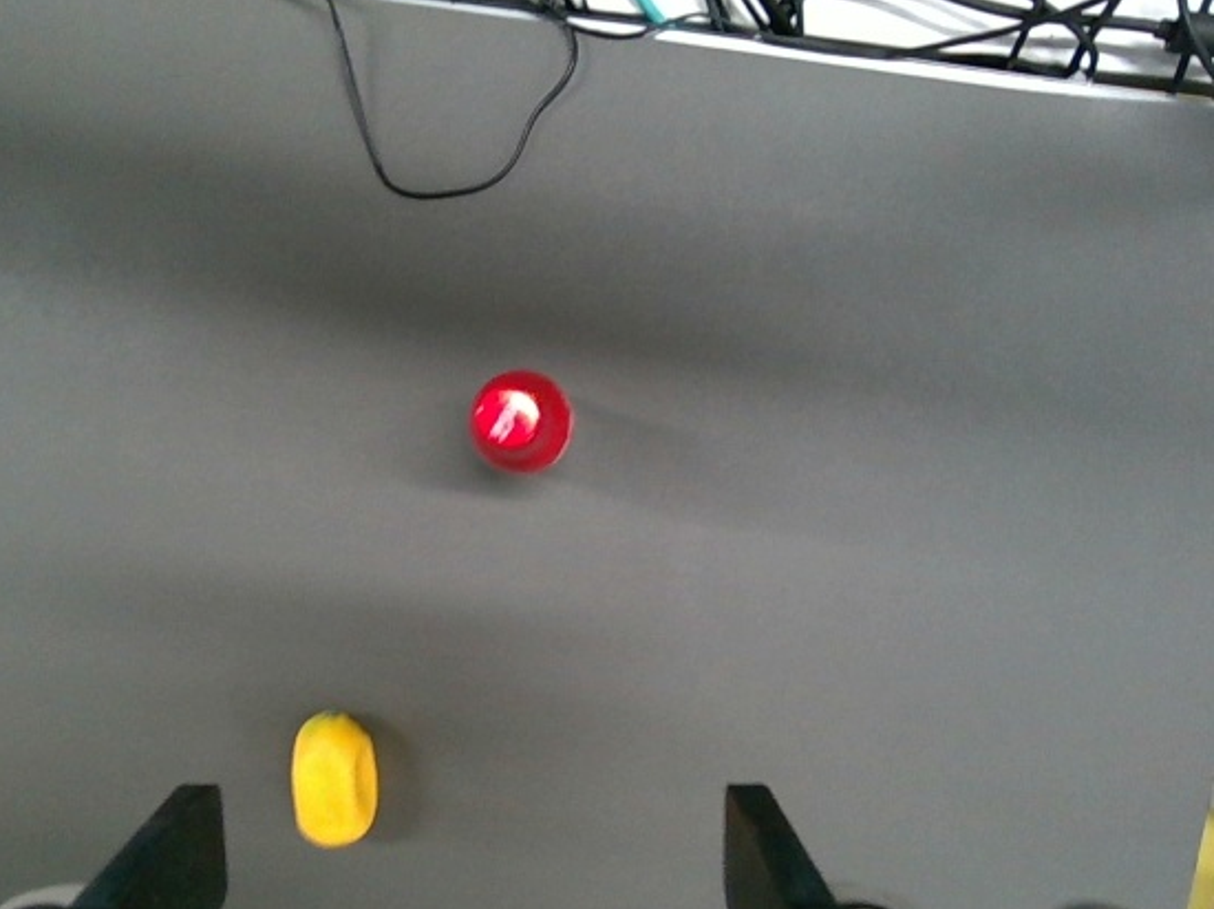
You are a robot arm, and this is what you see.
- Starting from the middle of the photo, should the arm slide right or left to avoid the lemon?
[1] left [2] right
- 2
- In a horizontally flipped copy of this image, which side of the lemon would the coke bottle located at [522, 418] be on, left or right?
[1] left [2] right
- 1
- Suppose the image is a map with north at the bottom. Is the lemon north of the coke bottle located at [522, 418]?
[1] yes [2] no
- 1
